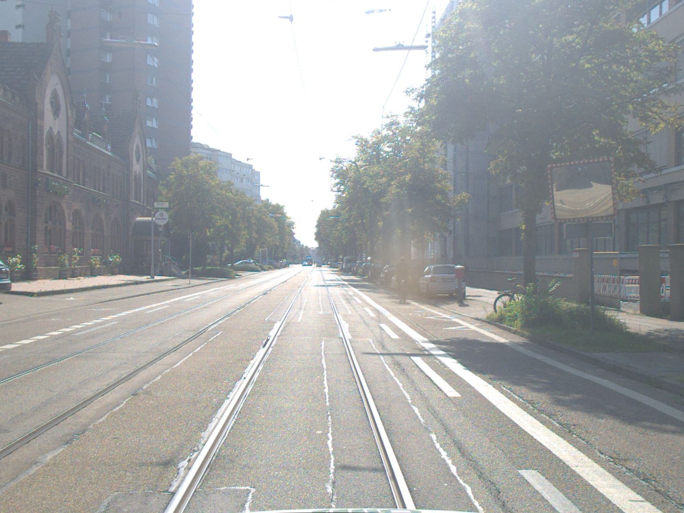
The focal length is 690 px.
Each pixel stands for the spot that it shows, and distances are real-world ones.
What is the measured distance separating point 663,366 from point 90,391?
26.4 feet

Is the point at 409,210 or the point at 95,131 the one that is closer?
the point at 409,210

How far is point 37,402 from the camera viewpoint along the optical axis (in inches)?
287

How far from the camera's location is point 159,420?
650 cm

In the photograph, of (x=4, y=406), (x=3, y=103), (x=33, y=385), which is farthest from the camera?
(x=3, y=103)

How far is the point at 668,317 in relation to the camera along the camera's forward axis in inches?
756

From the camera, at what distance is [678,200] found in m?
36.3

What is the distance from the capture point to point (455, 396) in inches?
309

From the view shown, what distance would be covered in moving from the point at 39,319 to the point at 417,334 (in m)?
9.88

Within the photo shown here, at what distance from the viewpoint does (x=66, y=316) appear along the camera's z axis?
60.6ft

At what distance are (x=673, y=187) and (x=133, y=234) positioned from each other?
36680 millimetres

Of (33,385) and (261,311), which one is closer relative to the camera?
(33,385)

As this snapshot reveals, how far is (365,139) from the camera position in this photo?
178 feet

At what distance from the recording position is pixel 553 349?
13.1m

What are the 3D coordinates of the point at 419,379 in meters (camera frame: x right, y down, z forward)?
(1.02, 1.55, 9.16)

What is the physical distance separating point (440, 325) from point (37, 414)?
11684 mm

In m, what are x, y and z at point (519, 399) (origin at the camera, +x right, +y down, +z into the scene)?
(2.03, 1.57, 7.96)

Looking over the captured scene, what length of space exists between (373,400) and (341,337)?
626 centimetres

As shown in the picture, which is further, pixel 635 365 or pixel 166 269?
pixel 166 269

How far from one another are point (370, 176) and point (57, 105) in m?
25.0

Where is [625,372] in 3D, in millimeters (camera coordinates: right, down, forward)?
(4197, 1640, 10298)

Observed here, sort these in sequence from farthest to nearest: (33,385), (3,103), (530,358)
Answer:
(3,103) > (530,358) > (33,385)

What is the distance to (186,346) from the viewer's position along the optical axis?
491 inches
